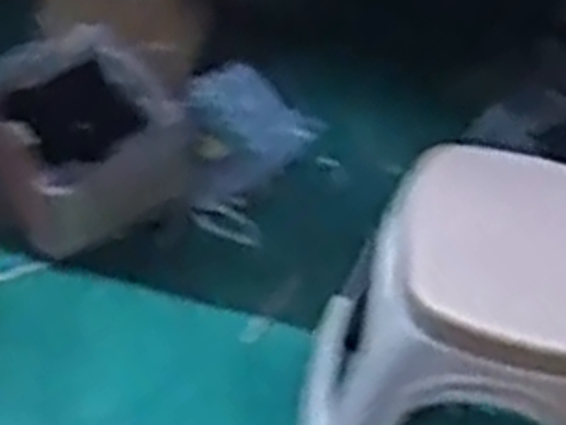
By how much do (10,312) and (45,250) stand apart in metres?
0.12

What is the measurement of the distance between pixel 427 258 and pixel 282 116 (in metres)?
0.76

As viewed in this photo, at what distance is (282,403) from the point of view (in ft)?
5.90

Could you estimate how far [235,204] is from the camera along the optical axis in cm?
203.0

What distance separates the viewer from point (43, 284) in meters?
1.85

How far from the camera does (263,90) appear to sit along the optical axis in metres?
2.14

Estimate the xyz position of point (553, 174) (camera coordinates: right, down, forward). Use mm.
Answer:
(310, -45, 1456)

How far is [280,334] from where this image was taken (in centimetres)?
183.2

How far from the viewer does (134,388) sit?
5.822 feet

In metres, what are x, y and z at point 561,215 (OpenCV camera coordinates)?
(0.318, 0.002, 1.453)

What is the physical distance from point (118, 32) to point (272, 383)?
616mm

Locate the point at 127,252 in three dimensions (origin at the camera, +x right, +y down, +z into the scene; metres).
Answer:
(-0.242, 0.062, 1.895)

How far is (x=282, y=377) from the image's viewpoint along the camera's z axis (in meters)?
1.81

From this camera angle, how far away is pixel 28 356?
69.51 inches

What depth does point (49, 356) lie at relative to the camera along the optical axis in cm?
177.6
